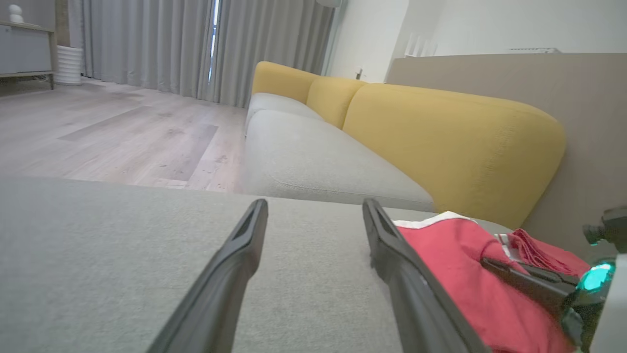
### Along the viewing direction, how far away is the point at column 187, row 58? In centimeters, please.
The distance between the lens and the point at column 187, row 58 is 302.8 centimeters.

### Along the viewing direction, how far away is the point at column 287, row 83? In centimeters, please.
The distance between the lens and the point at column 287, row 83 is 262.2 centimeters.

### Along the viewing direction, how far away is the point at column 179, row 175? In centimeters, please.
The distance between the lens and the point at column 179, row 175 is 117.6 centimeters.

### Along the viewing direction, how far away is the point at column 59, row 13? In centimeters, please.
The distance between the lens and the point at column 59, row 13 is 204.3 centimeters.

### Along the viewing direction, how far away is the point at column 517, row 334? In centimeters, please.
The distance between the lens and the point at column 517, row 334 is 19.9 centimeters.

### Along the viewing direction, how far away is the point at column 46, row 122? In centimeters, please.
The distance between the lens and the point at column 46, row 122 is 133.5 centimeters.

